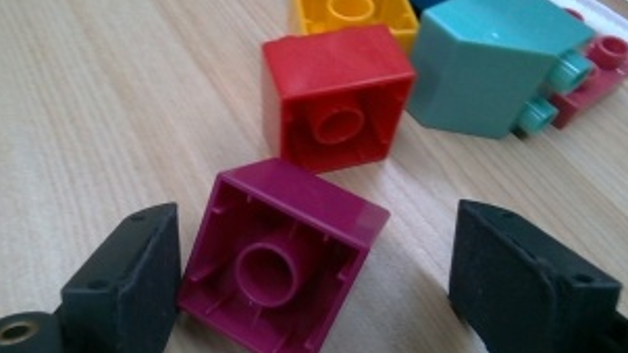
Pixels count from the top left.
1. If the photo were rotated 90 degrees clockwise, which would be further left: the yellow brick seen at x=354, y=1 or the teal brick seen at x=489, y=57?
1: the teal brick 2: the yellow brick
1: the teal brick
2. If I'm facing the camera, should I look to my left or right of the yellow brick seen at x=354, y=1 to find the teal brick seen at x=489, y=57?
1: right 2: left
2: left
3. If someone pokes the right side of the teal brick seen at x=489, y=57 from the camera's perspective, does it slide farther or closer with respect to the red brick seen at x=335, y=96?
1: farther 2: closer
2: closer
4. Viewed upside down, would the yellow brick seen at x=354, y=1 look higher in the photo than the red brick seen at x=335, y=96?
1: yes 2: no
2: no
